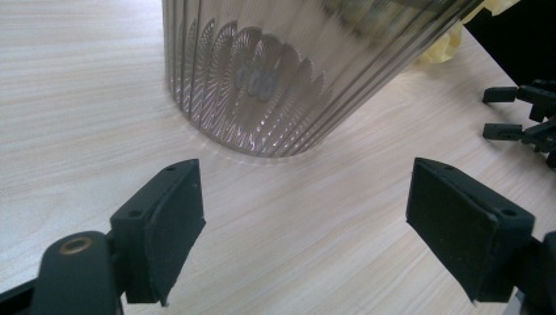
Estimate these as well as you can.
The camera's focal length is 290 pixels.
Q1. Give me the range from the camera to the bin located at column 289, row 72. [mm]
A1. 152mm

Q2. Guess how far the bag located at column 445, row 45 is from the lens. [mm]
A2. 386mm

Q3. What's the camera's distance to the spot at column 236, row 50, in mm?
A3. 147mm

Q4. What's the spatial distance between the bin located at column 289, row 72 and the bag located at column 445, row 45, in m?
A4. 0.340m

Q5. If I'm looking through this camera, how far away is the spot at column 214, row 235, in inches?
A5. 8.0in

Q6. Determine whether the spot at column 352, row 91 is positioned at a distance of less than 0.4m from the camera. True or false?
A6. True

